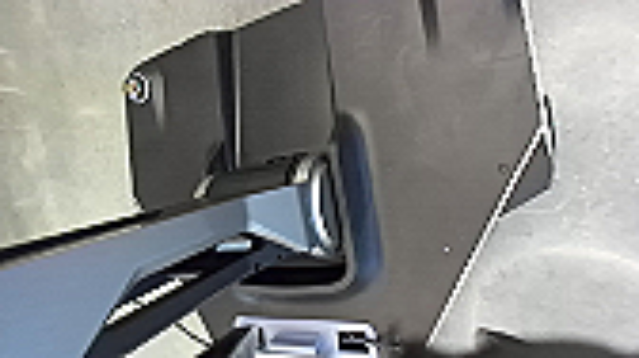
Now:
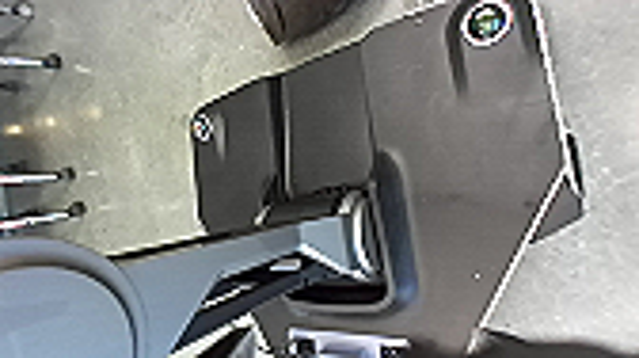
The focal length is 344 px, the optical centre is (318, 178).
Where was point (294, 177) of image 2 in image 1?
[245, 144]
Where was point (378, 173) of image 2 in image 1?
[340, 136]
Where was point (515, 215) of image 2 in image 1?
[488, 181]
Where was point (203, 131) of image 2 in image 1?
[139, 92]
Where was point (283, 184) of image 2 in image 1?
[232, 153]
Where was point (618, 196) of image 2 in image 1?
[576, 172]
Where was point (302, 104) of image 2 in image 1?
[255, 64]
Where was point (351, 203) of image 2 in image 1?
[309, 169]
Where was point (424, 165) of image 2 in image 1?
[390, 127]
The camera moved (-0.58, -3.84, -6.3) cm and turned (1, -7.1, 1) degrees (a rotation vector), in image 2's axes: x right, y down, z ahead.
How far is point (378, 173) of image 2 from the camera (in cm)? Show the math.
In image 1: (340, 136)
Lens distortion: small
With the camera's turn undone = (340, 136) rotated by (-1, 7.1, -1) degrees = (383, 141)
Parallax in y = 141 - 173 = -32 px
Pixels from centre = 141 - 178 = -37 px
Depth = (focal length * move down - pixels from centre * move ahead) / parallax = (344 * (-3.84) - (-37) * (-6.3)) / (-32) = (-1320.96 - 233.1) / (-32) = -1554.06 / (-32) = 48.6 cm
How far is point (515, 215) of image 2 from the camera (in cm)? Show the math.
In image 1: (488, 181)
Lens distortion: small
With the camera's turn undone = (488, 181) rotated by (-1, 7.1, -1) degrees = (545, 184)
Parallax in y = 184 - 215 = -31 px
Pixels from centre = 184 - 178 = 6 px
Depth = (focal length * move down - pixels from centre * move ahead) / parallax = (344 * (-3.84) - 6 * (-6.3)) / (-31) = (-1320.96 - (-37.8)) / (-31) = -1283.16 / (-31) = 41.4 cm
